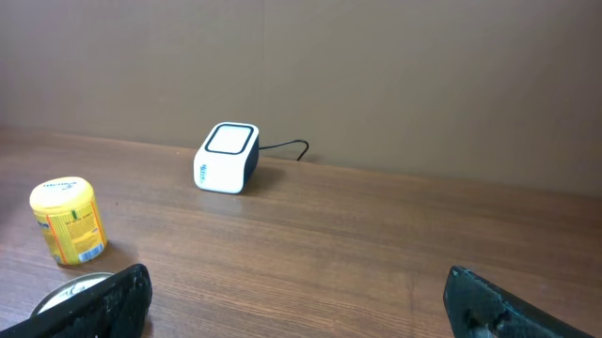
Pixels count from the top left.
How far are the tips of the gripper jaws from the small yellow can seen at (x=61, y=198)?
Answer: approximately 34.5 centimetres
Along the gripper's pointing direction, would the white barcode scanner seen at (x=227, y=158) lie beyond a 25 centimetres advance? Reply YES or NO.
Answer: YES
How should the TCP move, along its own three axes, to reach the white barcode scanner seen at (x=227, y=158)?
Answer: 12.0 centimetres left / 12.4 centimetres down / 39.5 centimetres forward
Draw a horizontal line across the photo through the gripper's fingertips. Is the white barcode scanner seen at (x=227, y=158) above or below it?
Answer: above
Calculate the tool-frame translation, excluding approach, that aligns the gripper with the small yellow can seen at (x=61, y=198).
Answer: 25.7 centimetres left / 9.5 centimetres down
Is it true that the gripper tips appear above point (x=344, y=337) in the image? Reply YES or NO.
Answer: YES
